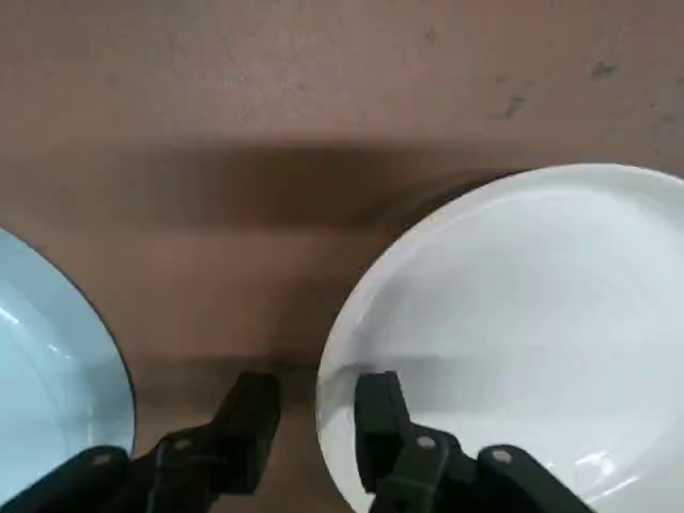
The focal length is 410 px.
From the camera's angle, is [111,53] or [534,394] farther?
[534,394]

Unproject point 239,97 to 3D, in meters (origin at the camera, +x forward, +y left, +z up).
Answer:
(0.141, 0.036, 0.056)

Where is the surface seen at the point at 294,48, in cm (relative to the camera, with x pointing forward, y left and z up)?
(13.8, 1.7, 7.1)

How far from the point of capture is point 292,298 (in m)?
0.16

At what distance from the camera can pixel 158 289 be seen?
16.0 cm

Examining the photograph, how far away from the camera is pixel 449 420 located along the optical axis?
0.18 metres

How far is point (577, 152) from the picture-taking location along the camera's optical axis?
15.2cm

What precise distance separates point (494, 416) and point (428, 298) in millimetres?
65

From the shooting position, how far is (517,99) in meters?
0.15

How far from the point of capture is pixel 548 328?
16.8cm

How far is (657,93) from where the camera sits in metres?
0.15

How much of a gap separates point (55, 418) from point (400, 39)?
17.9 centimetres

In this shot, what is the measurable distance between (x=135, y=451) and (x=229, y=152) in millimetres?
138

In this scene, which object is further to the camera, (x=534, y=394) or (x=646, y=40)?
(x=534, y=394)

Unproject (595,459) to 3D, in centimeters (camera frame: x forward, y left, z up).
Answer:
(18.7, -11.4, -9.0)

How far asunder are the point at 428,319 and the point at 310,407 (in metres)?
0.07

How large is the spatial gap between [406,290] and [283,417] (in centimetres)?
7.9

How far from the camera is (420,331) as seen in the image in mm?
165

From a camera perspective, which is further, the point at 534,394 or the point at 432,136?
the point at 534,394

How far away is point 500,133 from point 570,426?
13.2 cm

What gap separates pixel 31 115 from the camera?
140mm
